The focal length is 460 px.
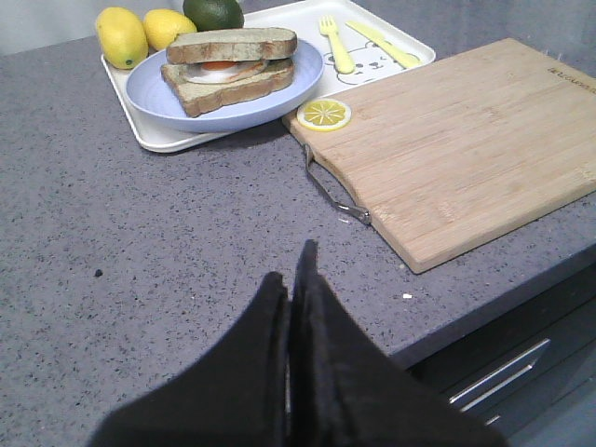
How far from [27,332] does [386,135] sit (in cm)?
34.5

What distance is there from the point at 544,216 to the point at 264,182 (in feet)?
0.807

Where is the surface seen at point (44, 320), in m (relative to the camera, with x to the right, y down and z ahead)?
(-0.184, 0.085, 0.333)

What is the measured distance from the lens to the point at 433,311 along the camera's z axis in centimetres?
32.6

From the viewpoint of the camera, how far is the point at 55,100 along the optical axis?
1.835 feet

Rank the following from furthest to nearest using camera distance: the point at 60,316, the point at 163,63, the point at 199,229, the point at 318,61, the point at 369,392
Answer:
the point at 163,63 → the point at 318,61 → the point at 199,229 → the point at 60,316 → the point at 369,392

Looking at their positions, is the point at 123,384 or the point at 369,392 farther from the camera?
the point at 123,384

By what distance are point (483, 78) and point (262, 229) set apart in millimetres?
319

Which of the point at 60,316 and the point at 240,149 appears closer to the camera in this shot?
the point at 60,316

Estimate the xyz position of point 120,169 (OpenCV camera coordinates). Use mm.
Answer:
(-177, -34, 456)

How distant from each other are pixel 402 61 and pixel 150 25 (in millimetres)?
326

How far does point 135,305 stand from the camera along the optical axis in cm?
33.9

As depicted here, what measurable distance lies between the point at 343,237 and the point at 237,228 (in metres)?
0.090

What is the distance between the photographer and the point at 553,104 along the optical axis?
476 mm

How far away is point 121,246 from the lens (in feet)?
1.253

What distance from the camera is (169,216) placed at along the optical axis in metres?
0.406

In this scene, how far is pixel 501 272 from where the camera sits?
1.141 feet

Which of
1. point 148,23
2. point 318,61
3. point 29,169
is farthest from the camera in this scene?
point 148,23

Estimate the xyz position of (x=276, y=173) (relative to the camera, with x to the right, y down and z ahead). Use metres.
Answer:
(-0.022, -0.028, 0.442)

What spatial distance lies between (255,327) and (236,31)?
48.7 centimetres

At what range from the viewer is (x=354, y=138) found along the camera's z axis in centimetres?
45.1

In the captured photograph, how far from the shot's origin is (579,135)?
0.438 m
